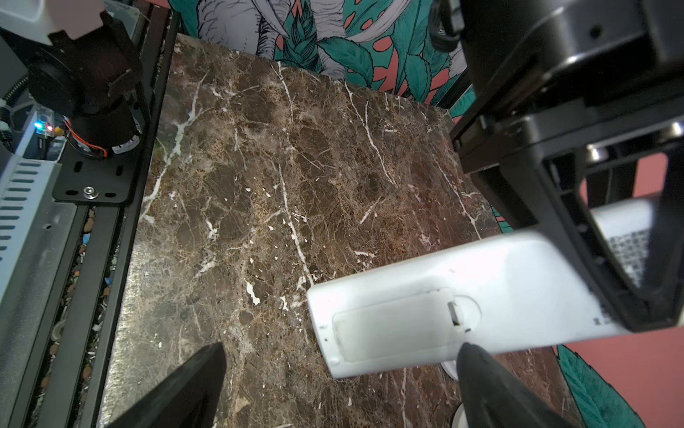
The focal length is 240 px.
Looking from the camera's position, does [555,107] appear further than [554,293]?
No

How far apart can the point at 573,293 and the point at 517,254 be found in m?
0.025

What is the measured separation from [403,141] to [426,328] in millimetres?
537

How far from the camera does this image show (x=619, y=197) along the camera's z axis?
109 mm

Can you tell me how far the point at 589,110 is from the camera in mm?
74

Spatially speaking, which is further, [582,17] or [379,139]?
[379,139]

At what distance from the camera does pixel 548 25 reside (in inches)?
2.41

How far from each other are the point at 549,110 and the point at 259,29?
0.629m

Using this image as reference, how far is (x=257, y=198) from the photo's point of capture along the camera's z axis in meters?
0.377

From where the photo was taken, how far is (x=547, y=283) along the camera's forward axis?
0.331 feet

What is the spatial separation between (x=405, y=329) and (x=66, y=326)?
1.101ft

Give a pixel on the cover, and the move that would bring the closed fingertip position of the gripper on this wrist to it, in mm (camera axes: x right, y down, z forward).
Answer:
(393, 329), offset (27, -2, 22)

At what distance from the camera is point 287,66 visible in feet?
1.773

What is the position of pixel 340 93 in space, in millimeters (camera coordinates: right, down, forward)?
(4, -286, 572)

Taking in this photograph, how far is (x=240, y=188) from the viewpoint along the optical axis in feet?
1.227

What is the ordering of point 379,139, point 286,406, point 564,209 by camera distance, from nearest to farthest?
point 564,209 → point 286,406 → point 379,139

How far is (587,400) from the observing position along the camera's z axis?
0.457 metres

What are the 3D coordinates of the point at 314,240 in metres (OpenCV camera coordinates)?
(-0.040, 0.028, 0.384)
